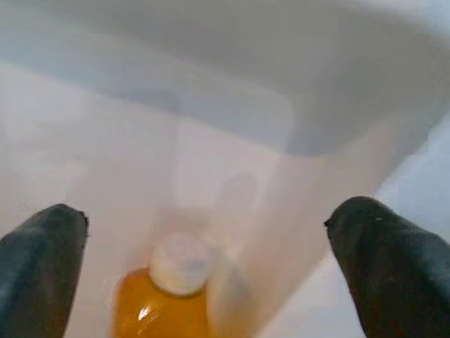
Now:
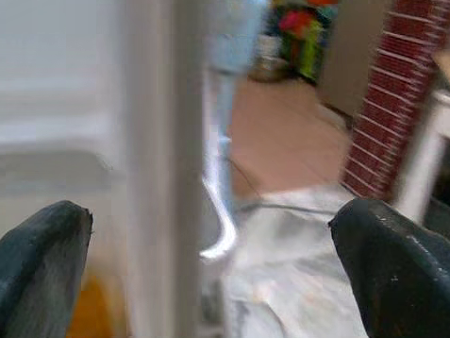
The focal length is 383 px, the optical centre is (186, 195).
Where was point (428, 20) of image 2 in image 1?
out of view
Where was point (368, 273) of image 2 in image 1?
on the gripper
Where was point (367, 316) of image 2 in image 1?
on the gripper
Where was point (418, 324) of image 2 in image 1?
on the gripper
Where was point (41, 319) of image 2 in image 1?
on the gripper
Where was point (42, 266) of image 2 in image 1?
on the gripper
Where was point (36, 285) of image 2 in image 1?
on the gripper
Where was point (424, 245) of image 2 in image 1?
on the gripper
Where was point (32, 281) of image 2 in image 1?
on the gripper
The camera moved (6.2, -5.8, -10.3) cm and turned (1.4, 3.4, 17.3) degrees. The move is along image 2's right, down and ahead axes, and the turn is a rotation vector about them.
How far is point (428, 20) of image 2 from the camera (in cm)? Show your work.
Match in image 1: out of view, so can't triangulate
Estimated depth: about 101.4 cm
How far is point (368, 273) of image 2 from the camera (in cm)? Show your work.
Match in image 1: it moves with the camera, so can't triangulate
Estimated depth: about 8.4 cm
